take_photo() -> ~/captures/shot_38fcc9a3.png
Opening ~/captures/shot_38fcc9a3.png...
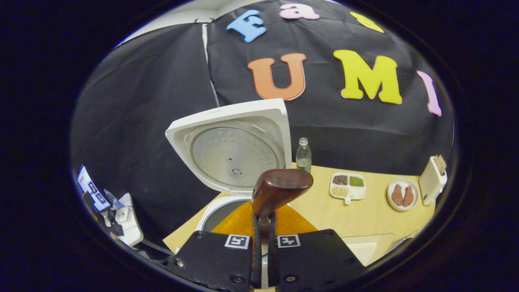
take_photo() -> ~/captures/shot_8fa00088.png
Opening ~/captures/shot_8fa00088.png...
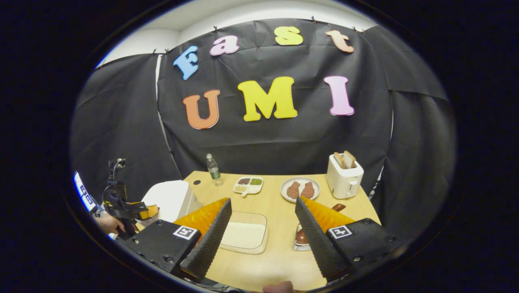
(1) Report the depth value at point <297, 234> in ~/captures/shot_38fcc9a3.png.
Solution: around 67 millimeters
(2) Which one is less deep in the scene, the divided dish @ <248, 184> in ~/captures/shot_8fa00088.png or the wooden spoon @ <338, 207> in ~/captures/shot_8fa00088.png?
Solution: the wooden spoon
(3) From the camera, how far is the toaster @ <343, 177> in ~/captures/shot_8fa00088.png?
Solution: around 451 millimeters
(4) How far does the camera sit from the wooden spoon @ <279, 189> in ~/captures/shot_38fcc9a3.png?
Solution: around 67 millimeters
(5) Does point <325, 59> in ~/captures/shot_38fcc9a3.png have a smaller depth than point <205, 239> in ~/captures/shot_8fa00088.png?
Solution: no
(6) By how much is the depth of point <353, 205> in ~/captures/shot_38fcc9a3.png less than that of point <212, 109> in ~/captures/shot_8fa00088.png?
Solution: 507 millimeters
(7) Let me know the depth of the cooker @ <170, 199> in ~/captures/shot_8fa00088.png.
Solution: around 373 millimeters
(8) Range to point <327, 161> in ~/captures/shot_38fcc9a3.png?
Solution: around 678 millimeters
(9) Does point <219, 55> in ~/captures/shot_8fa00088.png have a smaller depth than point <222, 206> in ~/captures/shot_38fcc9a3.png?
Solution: no
